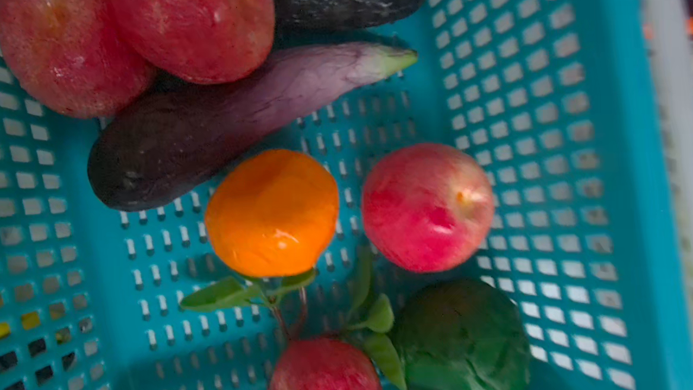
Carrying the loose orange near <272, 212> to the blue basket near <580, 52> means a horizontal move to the right in the frame.
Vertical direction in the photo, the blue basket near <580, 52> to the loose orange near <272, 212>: down.
